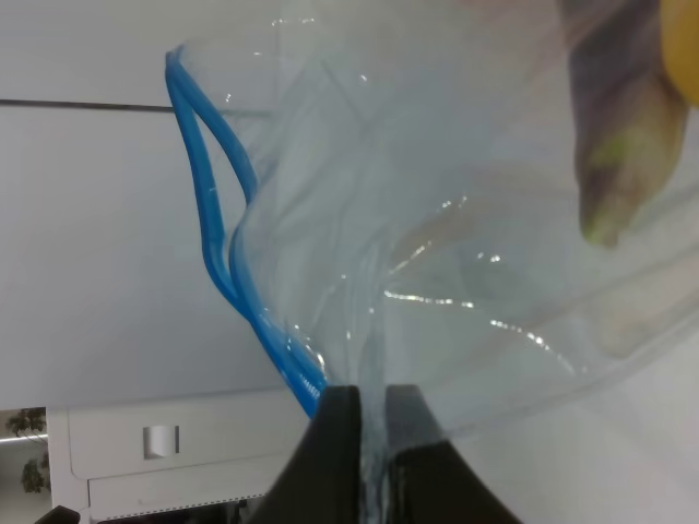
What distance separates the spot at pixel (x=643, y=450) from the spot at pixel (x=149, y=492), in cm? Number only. 130.5
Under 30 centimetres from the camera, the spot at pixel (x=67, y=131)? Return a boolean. false
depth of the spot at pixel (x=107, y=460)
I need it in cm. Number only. 134.5
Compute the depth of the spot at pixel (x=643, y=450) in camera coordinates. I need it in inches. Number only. 10.5
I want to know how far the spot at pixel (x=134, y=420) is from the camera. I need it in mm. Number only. 1324
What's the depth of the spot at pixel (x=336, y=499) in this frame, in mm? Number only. 81
